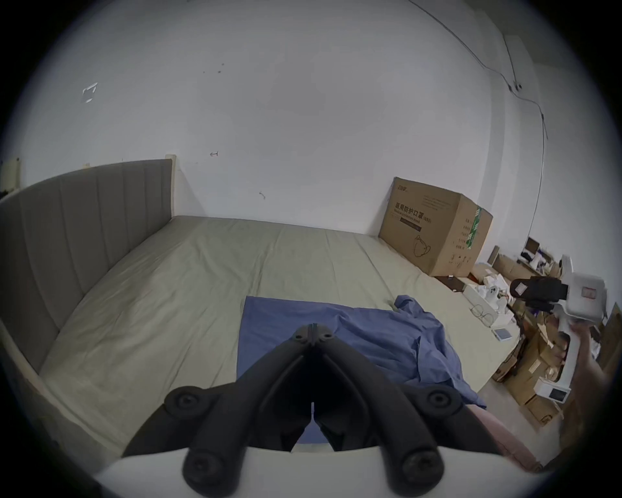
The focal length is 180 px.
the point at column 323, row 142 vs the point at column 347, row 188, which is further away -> The point at column 347, row 188.
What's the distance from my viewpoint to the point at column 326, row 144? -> About 103.9 centimetres.
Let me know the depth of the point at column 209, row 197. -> About 100.4 centimetres.
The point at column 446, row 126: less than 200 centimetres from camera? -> Yes.
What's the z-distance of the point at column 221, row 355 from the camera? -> About 31.0 centimetres.
